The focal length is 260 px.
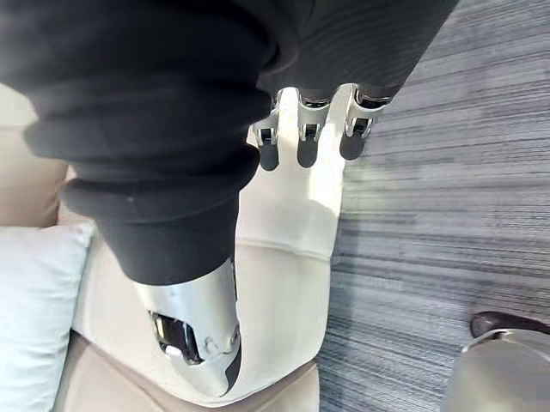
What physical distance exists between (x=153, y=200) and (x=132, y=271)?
0.075ft

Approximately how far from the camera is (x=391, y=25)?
0.06m

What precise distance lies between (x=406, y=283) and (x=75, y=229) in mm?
706

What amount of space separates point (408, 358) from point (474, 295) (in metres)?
0.20

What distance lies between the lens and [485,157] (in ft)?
1.76

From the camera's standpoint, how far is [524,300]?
483 millimetres

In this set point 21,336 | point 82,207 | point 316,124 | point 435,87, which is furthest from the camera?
point 435,87

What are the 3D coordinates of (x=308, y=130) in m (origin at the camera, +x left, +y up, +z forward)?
(-0.026, 0.056, 0.169)

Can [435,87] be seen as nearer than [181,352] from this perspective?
No

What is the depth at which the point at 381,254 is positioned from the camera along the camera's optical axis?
2.057 ft

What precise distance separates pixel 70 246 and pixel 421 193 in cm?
73.8

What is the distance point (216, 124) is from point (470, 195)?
0.66m

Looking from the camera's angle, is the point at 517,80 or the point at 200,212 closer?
the point at 200,212

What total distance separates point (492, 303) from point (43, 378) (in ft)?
2.90

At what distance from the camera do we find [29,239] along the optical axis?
47.7 centimetres

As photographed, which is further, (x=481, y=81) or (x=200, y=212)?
(x=481, y=81)

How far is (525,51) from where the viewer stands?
51.8cm

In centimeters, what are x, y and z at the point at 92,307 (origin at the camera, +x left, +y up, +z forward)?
(34.7, -18.1, 51.2)

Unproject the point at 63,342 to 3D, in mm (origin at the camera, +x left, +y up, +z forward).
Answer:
(410, -254, 515)

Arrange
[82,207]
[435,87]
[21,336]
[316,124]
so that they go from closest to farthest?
[82,207] < [316,124] < [21,336] < [435,87]

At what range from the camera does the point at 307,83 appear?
0.262 ft

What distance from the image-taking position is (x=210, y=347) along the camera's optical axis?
0.07 metres

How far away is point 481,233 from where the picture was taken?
53.1 centimetres
